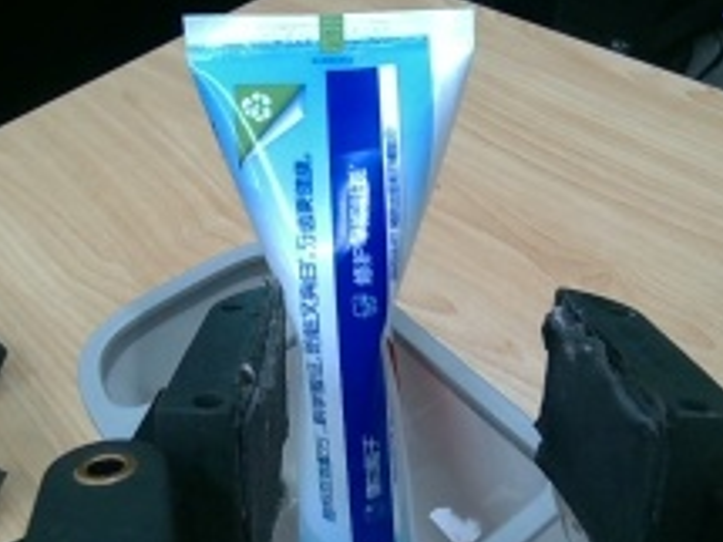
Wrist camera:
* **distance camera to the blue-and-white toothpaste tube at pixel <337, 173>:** 5.9 in
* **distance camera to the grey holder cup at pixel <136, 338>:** 7.9 in
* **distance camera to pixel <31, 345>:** 13.8 in
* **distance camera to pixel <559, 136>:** 16.7 in
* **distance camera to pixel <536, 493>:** 6.4 in
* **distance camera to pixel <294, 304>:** 5.8 in
